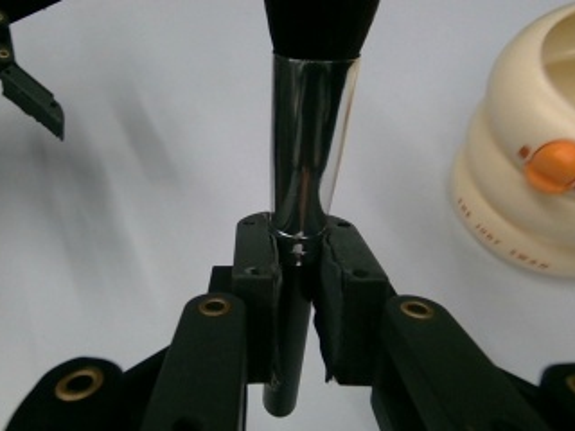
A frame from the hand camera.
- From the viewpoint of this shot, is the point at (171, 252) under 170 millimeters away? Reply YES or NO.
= NO
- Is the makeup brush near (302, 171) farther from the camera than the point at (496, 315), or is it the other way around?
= point at (496, 315)
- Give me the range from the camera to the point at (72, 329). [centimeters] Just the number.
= 23.2
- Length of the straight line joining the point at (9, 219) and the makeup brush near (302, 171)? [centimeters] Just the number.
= 29.2
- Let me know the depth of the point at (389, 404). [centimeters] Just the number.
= 6.8
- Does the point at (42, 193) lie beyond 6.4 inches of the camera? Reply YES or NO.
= YES
